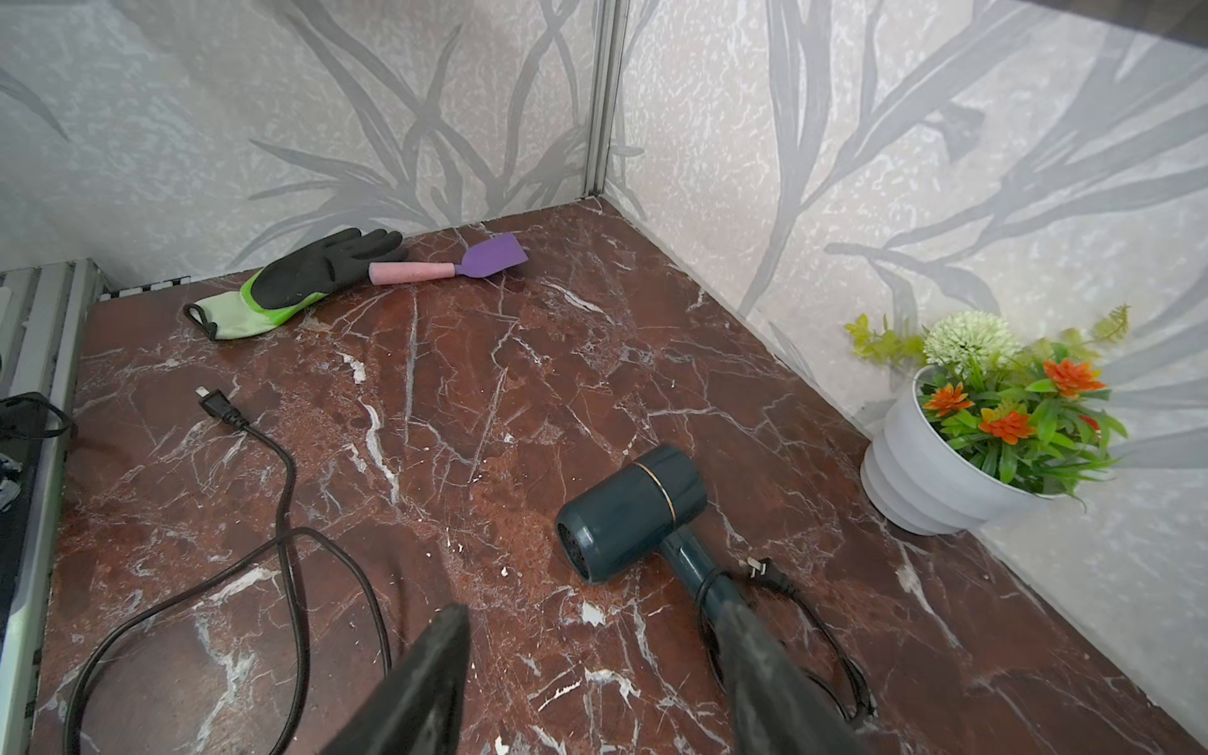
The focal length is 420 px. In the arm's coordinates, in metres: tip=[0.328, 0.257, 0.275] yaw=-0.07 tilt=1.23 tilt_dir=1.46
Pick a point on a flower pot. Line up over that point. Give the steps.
Flower pot: pixel (915, 484)
Going straight down, the gripper lands at: (551, 750)
Gap right in the picture ≈ 0.307 m
Gap up in the picture ≈ 0.171 m
Picture right, in the arm's axes = (cos(yaw), sin(yaw)) = (cos(-0.07), sin(-0.07)) = (0.998, -0.070)
Picture up, in the arm's axes = (-sin(yaw), cos(yaw)) = (0.070, 0.998)
Move = gap right × picture right + gap up × picture up = 0.307 × (0.998, -0.070) + 0.171 × (0.070, 0.998) = (0.318, 0.149) m
New position = tip + move = (0.328, 0.257) + (0.318, 0.149) = (0.646, 0.406) m
Distance to move = √(0.318² + 0.149²) = 0.351 m
Lined up before moving (within 0.02 m)? 0.351 ≥ 0.02, so no
